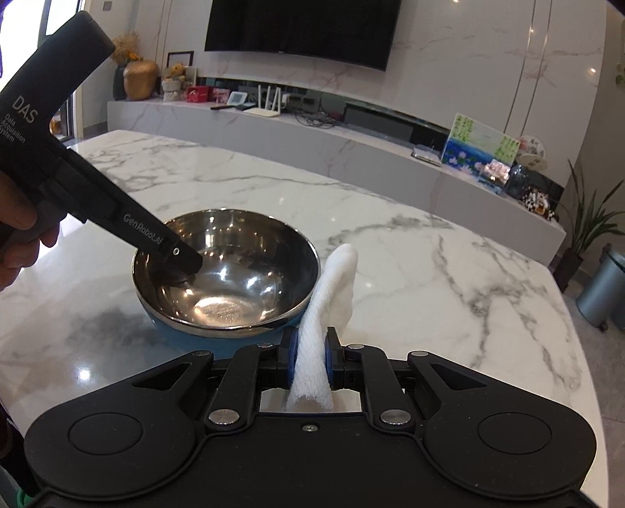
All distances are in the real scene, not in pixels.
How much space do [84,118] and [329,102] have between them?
228.8 cm

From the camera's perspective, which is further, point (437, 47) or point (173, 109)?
point (173, 109)

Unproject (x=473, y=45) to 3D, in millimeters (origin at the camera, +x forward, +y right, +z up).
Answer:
(1017, 836, 1122)

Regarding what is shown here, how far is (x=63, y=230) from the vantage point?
280 millimetres

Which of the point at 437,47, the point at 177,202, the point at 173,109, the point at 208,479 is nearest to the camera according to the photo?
the point at 208,479

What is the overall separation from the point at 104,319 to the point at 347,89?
1643mm

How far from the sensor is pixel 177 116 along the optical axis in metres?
1.616

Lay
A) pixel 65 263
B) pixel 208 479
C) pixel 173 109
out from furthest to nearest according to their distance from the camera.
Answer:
pixel 173 109 > pixel 65 263 > pixel 208 479

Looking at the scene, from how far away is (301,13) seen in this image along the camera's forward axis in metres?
1.182

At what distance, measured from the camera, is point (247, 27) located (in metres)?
1.315

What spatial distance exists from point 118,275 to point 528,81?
1.813 metres

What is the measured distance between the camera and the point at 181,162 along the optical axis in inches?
19.75

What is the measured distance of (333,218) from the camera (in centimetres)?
41.5

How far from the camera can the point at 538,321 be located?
0.310m

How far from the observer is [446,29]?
1023mm

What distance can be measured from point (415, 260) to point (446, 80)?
138.0 cm

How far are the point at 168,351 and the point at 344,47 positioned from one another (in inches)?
63.28

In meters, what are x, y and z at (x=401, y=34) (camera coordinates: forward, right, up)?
(1.132, 0.476, 1.204)

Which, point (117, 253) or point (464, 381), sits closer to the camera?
point (464, 381)

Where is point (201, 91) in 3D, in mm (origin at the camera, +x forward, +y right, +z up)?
(1679, -759, 1193)

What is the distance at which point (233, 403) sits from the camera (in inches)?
2.40

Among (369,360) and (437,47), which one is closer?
(369,360)

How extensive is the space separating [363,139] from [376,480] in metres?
1.540
